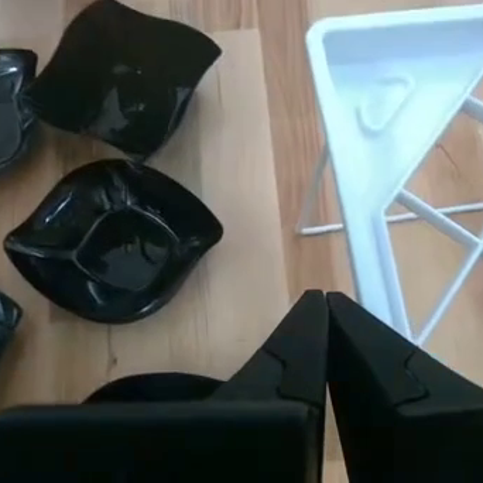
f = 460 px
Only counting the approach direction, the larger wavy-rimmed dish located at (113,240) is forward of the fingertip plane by 128 mm.
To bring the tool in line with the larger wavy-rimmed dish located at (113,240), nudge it left.
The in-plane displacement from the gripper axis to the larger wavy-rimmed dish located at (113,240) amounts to 98 mm left and 34 mm down.
